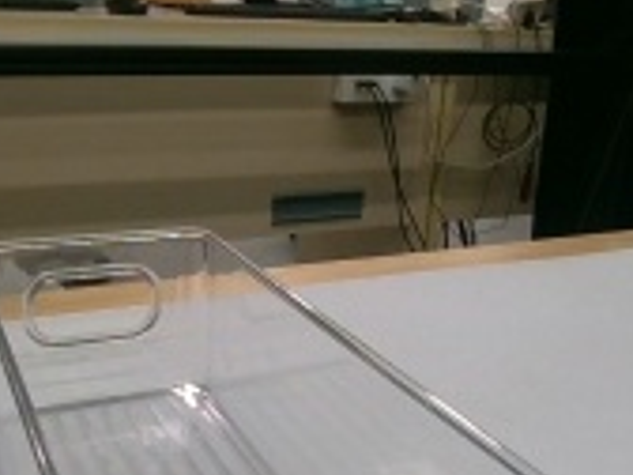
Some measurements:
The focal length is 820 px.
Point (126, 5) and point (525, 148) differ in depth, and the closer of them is point (126, 5).
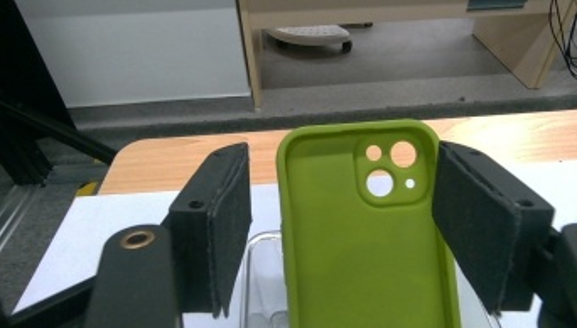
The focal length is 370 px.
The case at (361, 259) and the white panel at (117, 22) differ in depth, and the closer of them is the case.
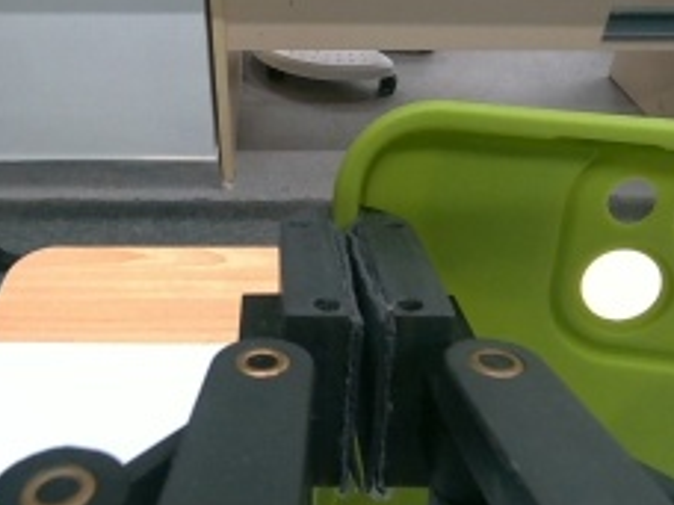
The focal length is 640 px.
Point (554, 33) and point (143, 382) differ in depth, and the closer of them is point (143, 382).
